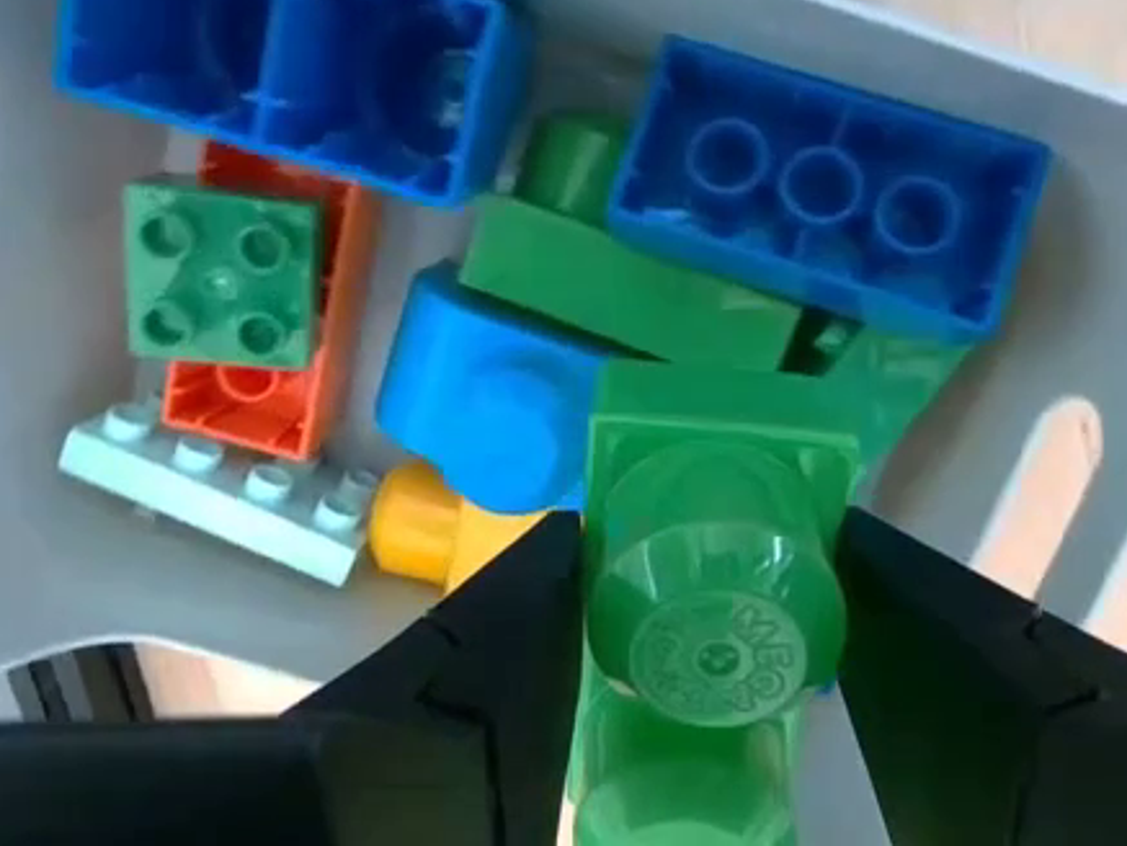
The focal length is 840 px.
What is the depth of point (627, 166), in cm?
13.1
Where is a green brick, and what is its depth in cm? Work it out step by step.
Position in the image: (223, 248)
Endpoints: (127, 267), (314, 282)
Size in pixels = √((314 - 127)² + (282 - 267)²) = 188 px
True size ≈ 3.3 cm
Distance = focal length × true size / size in pixels = 840 × 3.3 / 188 = 14.7 cm
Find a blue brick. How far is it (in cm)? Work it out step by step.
Position in the image: (823, 192)
Endpoints: (634, 138), (1022, 253)
Size in pixels = √((1022 - 634)² + (253 - 138)²) = 405 px
True size ≈ 6.1 cm
Distance = focal length × true size / size in pixels = 840 × 6.1 / 405 = 12.7 cm
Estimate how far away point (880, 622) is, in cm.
8.3
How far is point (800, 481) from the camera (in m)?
0.092
